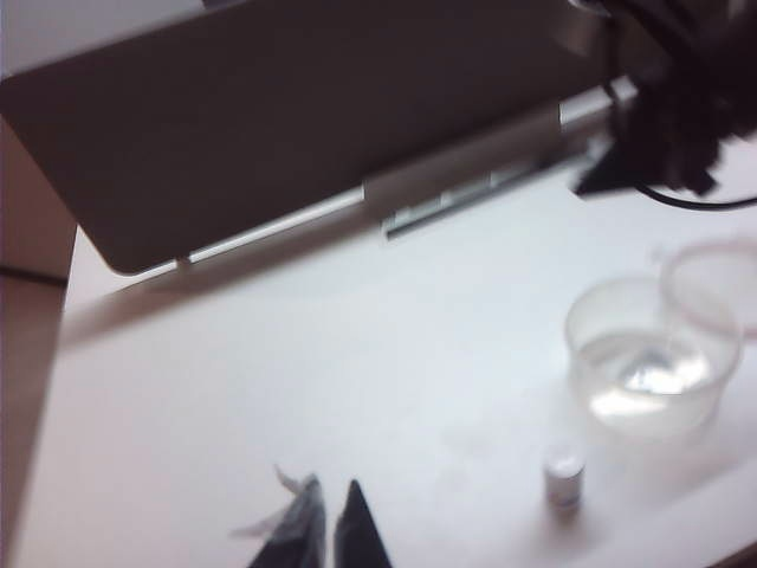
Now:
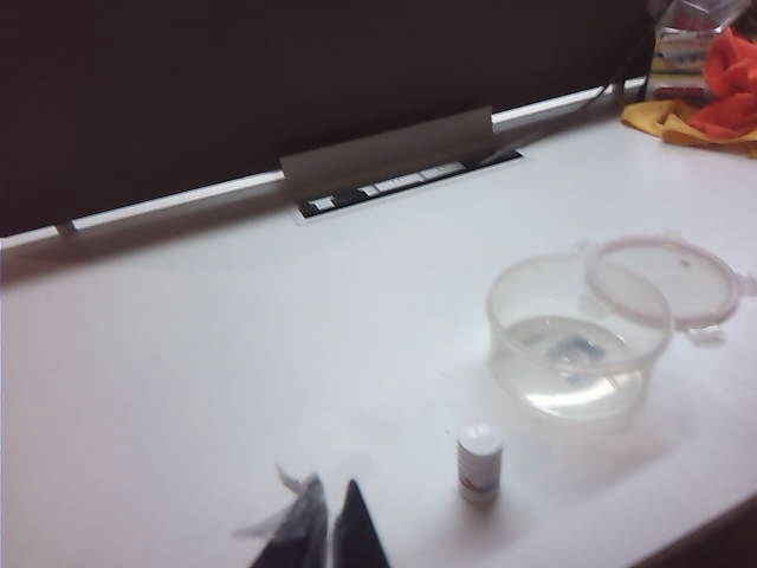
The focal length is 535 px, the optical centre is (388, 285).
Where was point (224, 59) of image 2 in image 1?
[308, 106]
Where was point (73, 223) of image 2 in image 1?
[190, 255]
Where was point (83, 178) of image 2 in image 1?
[197, 220]
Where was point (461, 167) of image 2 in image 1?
[532, 174]
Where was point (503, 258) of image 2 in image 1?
[576, 272]
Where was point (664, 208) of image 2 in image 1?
[739, 209]
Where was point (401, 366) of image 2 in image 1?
[486, 385]
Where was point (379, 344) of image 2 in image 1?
[464, 364]
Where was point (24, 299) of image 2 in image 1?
[161, 330]
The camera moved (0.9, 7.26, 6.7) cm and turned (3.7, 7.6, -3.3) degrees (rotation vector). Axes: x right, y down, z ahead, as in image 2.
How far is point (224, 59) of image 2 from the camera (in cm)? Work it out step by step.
Match in image 1: (308, 106)
Lens distortion: small
Corrected for the turn = (308, 106) rotated by (-3.7, -7.6, 3.3) degrees = (246, 133)
Disparity in y = 133 − 59 = 74 px
Pixels from centre = 133 − 285 = -152 px
Depth = (focal length × move down − pixels from centre × move ahead) ÷ disparity = (535 × 7.26 − (-152) × 6.7) ÷ 74 = (3884.1 − (-1018.4)) ÷ 74 = 4902.5 ÷ 74 = 66.2 cm
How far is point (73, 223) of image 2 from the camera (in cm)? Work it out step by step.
Match in image 1: (190, 255)
Lens distortion: small
Corrected for the turn = (190, 255) rotated by (-3.7, -7.6, 3.3) degrees = (106, 275)
Disparity in y = 275 − 223 = 52 px
Pixels from centre = 275 − 285 = -10 px
Depth = (focal length × move down − pixels from centre × move ahead) ÷ disparity = (535 × 7.26 − (-10) × 6.7) ÷ 52 = (3884.1 − (-67)) ÷ 52 = 3951.1 ÷ 52 = 76.0 cm
